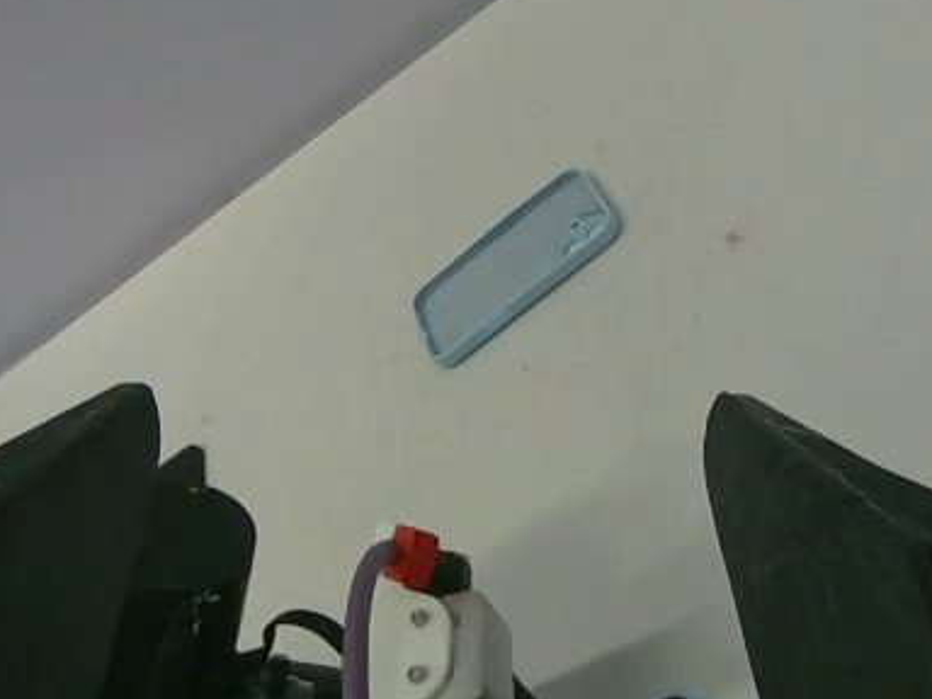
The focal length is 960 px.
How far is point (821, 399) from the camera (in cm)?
45.2
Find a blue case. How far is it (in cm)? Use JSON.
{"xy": [564, 226], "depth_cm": 62.2}
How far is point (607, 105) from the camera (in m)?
0.659
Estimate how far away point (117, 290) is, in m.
1.002
